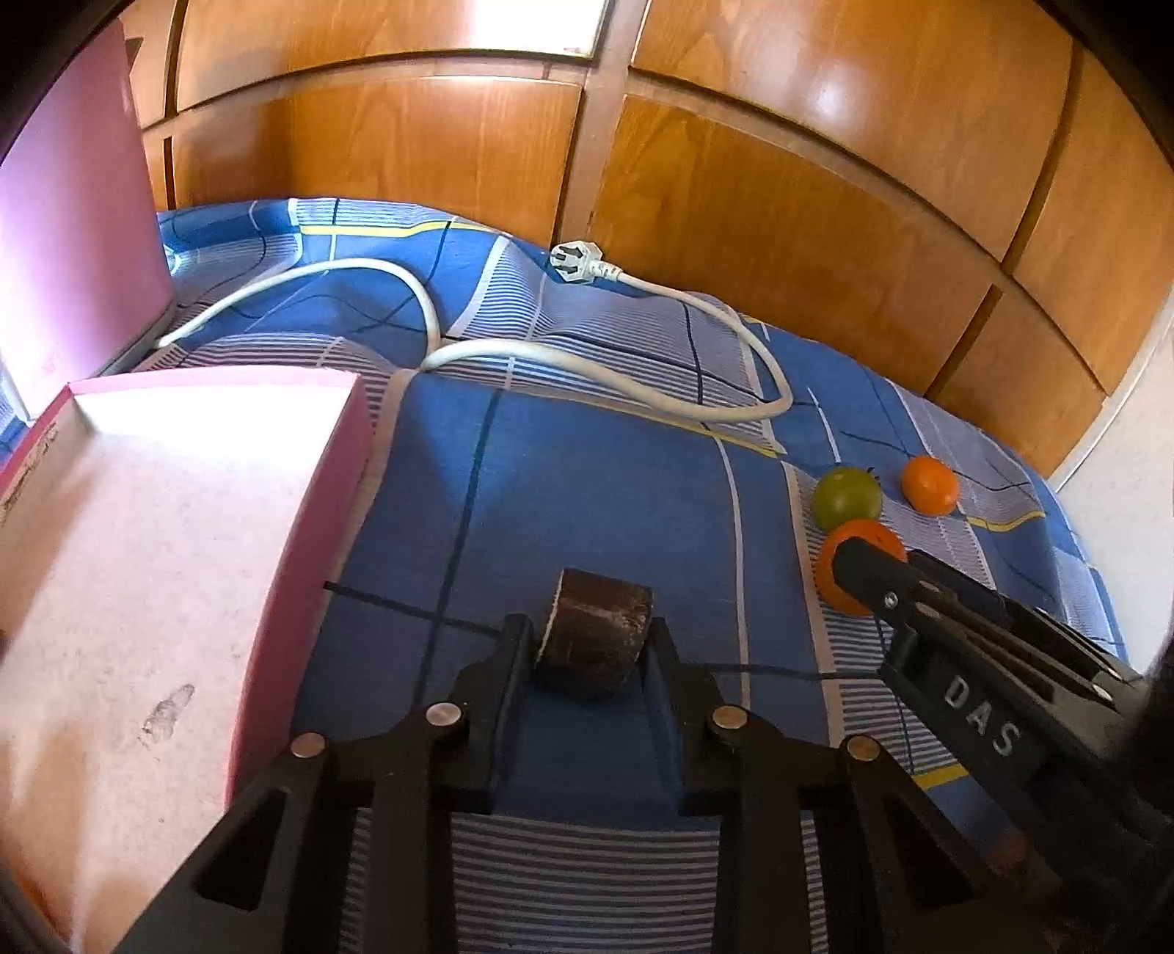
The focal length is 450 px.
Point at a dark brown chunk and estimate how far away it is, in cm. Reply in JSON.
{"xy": [595, 630], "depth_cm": 10.4}
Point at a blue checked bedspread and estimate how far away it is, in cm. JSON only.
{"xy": [588, 476], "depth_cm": 16.0}
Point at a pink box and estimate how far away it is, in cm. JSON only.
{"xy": [309, 514], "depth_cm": 9.6}
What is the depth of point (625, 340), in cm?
22.2
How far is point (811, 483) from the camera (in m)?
0.199
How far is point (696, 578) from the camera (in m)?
0.148
